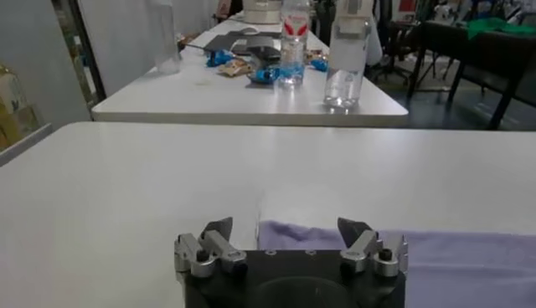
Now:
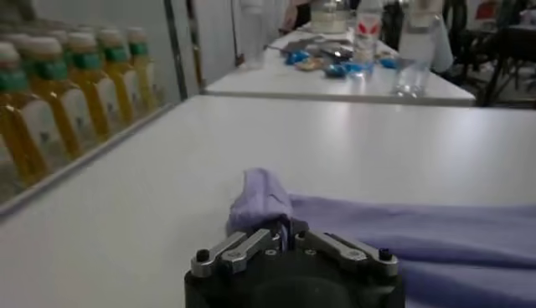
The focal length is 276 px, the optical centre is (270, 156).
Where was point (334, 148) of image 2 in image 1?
[249, 208]
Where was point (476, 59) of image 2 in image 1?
[401, 50]
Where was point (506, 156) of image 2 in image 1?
[450, 202]
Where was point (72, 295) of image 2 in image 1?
out of view
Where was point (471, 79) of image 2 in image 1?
[398, 69]
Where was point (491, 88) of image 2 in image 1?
[414, 79]
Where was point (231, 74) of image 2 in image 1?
[137, 83]
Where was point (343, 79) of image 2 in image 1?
[271, 87]
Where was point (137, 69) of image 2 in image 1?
out of view
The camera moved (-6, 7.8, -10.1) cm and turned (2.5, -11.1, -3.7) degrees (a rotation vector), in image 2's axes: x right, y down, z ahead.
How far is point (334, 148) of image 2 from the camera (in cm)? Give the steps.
Same point in image 1: (249, 208)
Lens distortion: small
Without the rotation = (249, 208) rotated by (-2.5, 11.1, 3.7) degrees = (299, 221)
Disparity in y = 221 − 148 = 73 px
Pixels from centre = 221 − 156 = 65 px
Depth = (focal length × move down − pixels from centre × move ahead) ÷ disparity = (276 × 7.8 − 65 × (-10.1)) ÷ 73 = (2152.8 − (-656.5)) ÷ 73 = 2809.3 ÷ 73 = 38.5 cm
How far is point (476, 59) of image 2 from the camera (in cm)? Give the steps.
Same point in image 1: (401, 50)
Lens distortion: small
Without the rotation = (401, 50) rotated by (-2.5, 11.1, 3.7) degrees = (479, 63)
Disparity in y = 63 − 59 = 4 px, too small to triangulate
Depth ≈ 301.0 cm
